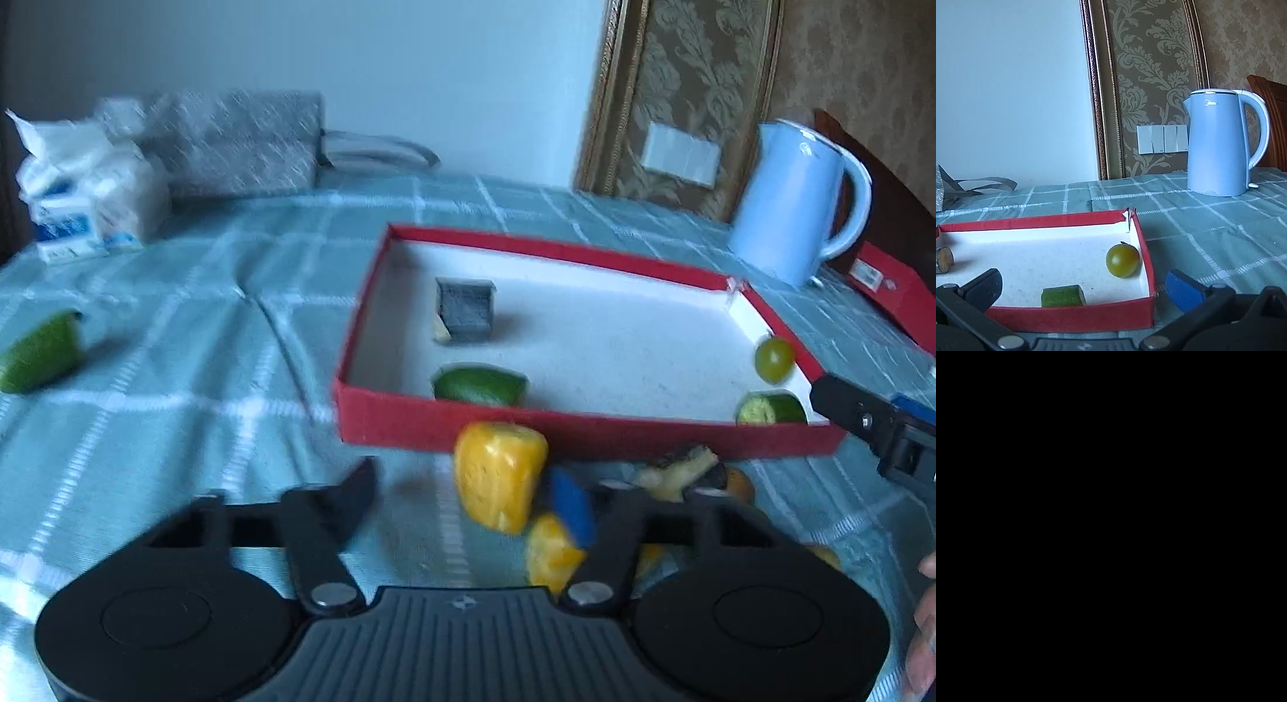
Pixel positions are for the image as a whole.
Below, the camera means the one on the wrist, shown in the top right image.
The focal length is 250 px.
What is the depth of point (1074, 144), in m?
0.77
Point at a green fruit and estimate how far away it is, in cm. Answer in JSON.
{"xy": [1122, 260], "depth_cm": 24.5}
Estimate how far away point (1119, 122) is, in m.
0.72
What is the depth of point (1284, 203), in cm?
38.7
